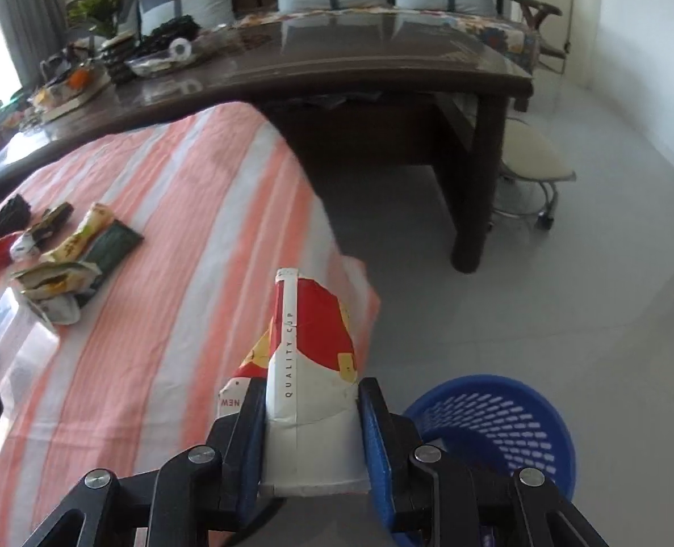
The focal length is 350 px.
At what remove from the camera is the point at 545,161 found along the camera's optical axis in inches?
30.00

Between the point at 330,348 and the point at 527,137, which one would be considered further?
the point at 527,137

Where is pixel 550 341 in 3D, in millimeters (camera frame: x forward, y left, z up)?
(684, -492, -146)

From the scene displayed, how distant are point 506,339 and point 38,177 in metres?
0.997

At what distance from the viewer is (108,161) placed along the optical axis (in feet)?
1.365

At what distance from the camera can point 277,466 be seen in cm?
8.2

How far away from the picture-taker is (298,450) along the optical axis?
3.36 inches

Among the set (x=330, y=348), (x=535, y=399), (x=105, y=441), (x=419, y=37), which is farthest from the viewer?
(x=419, y=37)

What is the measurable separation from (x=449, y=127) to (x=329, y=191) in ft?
1.385

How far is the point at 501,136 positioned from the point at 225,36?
63.7cm

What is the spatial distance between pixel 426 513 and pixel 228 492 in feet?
0.142

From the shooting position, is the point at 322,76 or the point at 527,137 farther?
the point at 527,137

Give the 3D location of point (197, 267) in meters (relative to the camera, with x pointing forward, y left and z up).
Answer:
(0.253, 0.106, 0.006)

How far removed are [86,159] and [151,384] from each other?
464 mm

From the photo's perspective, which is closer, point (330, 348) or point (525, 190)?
point (330, 348)

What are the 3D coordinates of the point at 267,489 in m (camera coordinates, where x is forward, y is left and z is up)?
(0.077, 0.017, -0.056)

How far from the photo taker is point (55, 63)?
46.94 inches

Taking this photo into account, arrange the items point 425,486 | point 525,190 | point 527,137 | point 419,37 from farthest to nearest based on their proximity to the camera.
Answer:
1. point 525,190
2. point 527,137
3. point 419,37
4. point 425,486

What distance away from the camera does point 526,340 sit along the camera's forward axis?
69.1 cm

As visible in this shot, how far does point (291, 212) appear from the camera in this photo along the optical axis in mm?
286

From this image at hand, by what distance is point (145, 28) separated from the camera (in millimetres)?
1404

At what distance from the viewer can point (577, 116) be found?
149.5 cm

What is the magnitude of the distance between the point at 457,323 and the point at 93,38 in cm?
233.0
